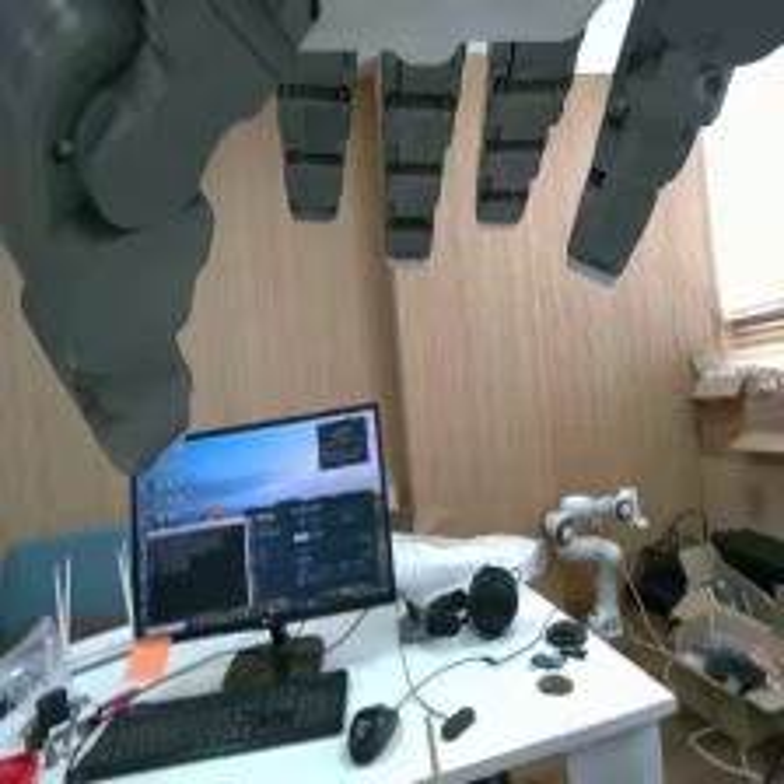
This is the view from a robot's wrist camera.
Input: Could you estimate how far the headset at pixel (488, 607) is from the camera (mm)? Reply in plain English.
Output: The range from the camera to the headset at pixel (488, 607) is 1001 mm.
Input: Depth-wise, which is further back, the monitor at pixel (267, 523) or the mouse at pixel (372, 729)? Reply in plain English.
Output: When the monitor at pixel (267, 523) and the mouse at pixel (372, 729) are compared by camera distance, the farther is the monitor.
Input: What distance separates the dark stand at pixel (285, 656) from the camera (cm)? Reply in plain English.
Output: The camera sees the dark stand at pixel (285, 656) at a depth of 101.1 cm.
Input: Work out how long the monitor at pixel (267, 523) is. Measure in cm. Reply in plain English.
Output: The longest measurement of the monitor at pixel (267, 523) is around 52.8 cm.
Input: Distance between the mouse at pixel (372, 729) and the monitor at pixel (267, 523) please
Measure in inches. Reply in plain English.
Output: In the real scene, the mouse at pixel (372, 729) and the monitor at pixel (267, 523) are separated by 16.3 in, point to point.
